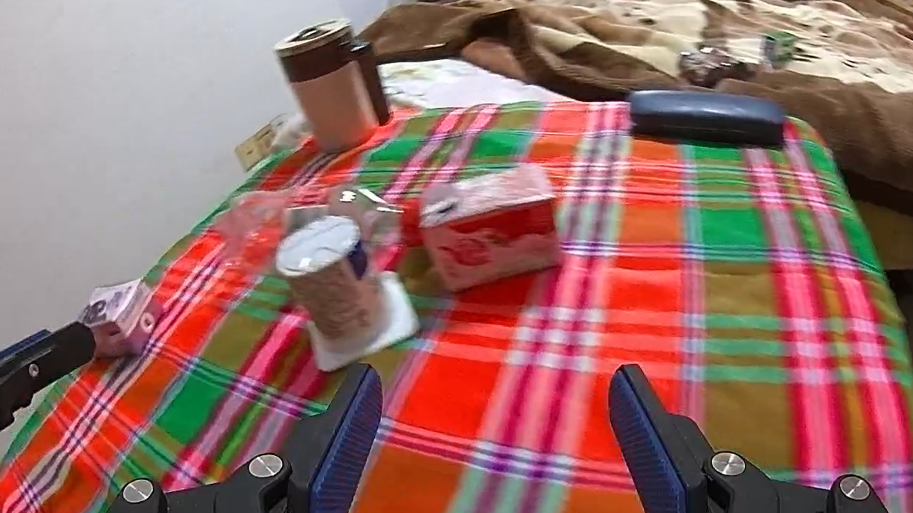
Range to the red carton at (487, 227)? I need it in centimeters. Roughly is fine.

24 cm, roughly.

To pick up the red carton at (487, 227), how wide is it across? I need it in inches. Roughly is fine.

Around 3 in across.

